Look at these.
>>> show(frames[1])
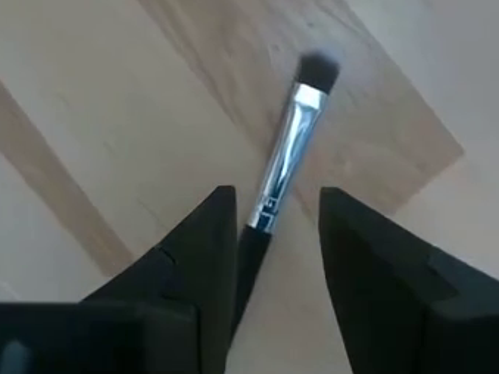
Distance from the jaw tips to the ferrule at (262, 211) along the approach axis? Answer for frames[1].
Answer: ~1.6 cm
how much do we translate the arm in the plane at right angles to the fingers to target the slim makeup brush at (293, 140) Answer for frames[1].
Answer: right 0.6 cm, up 0.5 cm
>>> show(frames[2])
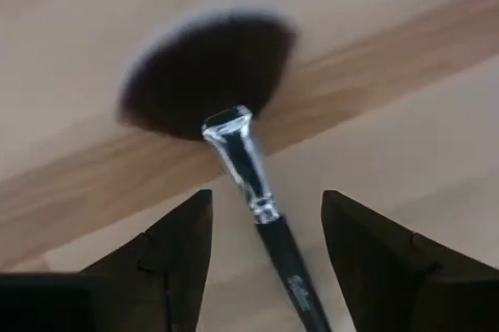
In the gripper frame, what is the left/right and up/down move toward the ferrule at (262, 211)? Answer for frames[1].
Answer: left 0.2 cm, down 1.2 cm
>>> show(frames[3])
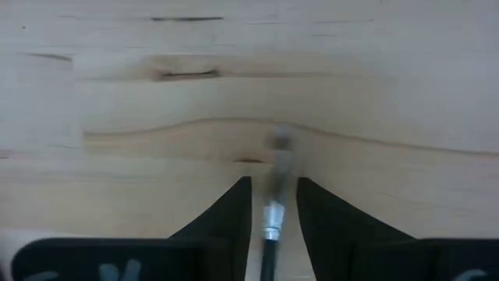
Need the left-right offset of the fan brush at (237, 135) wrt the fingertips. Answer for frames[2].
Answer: left 1.1 cm
